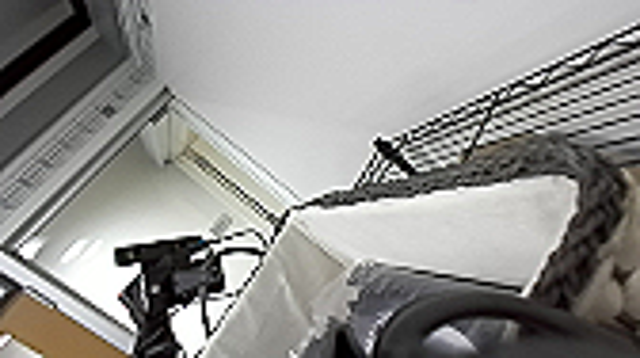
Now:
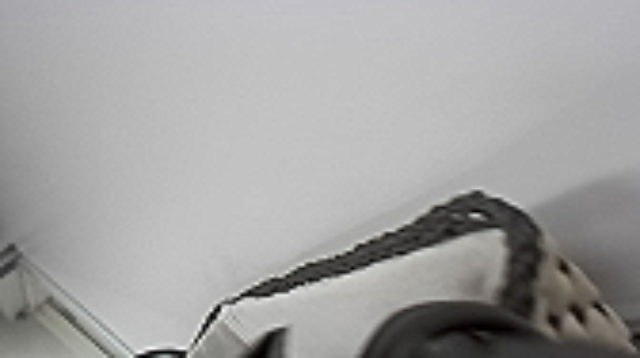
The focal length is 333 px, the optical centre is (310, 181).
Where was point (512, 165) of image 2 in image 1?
out of view
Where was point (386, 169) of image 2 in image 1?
out of view
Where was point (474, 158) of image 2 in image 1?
out of view
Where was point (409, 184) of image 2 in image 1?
out of view
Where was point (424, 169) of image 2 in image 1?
out of view
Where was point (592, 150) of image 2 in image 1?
out of view
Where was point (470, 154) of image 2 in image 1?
out of view
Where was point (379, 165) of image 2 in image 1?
out of view
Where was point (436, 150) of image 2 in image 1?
out of view
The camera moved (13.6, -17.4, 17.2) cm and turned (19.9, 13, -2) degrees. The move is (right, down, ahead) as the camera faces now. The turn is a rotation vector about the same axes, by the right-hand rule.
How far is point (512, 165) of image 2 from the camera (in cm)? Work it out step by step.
In image 1: out of view, so can't triangulate
Estimated depth: about 23.1 cm
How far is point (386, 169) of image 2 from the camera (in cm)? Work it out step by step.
In image 1: out of view, so can't triangulate
Estimated depth: about 27.7 cm
